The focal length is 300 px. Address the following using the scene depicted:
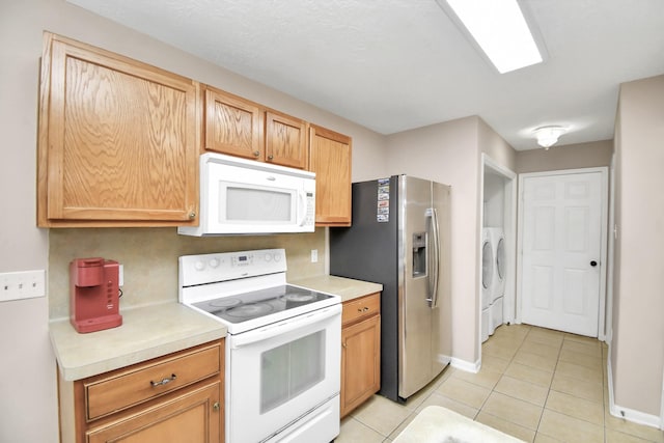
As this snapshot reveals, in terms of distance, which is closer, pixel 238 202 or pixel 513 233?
pixel 238 202

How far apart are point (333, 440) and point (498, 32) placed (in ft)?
8.66

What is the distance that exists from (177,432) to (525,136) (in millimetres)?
4242

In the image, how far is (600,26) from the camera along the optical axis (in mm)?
1605

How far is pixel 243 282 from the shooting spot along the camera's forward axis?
206 centimetres

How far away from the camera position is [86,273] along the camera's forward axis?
1.29m

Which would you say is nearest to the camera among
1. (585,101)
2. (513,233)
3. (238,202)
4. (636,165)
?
(238,202)

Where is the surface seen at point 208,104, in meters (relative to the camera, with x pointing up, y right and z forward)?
(0.65, -0.69, 1.66)

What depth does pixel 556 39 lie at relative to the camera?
1725mm

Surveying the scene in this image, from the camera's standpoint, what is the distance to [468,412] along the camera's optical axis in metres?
2.29

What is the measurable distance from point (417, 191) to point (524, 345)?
2568 millimetres

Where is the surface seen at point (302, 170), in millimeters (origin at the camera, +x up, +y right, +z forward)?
(361, -210, 2119)

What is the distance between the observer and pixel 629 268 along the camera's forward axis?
84.7 inches

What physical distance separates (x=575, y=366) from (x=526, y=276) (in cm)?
144

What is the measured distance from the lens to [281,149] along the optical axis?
2.04 m

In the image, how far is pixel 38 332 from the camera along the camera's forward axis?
138 cm

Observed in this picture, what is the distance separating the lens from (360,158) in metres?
3.30

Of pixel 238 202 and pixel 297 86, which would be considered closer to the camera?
pixel 238 202

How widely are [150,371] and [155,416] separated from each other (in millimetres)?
183

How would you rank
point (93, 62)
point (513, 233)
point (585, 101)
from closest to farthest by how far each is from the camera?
point (93, 62) → point (585, 101) → point (513, 233)

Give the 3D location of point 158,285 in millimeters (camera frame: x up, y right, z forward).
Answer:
(-381, -1029, 1768)

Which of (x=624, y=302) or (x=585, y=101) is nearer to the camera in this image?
(x=624, y=302)

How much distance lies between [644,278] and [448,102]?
1.94 metres
